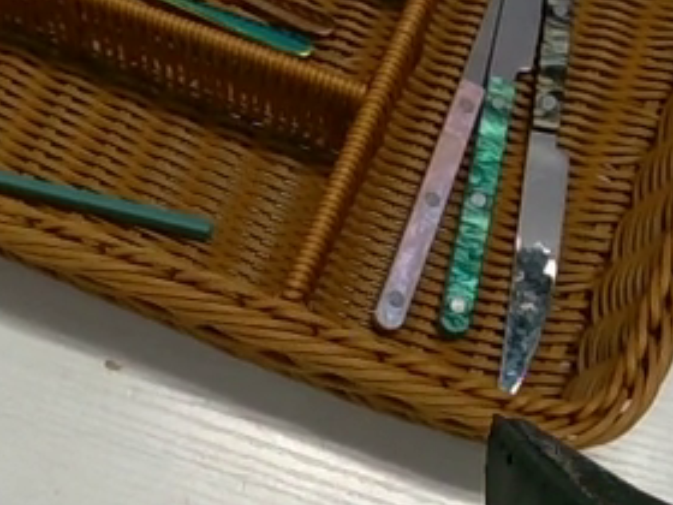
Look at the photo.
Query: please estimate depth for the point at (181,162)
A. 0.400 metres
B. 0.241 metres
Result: A
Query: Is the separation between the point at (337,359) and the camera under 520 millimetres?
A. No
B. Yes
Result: B
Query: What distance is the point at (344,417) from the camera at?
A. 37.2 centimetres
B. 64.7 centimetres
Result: A
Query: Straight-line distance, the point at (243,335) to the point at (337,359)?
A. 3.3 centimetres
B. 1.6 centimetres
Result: A
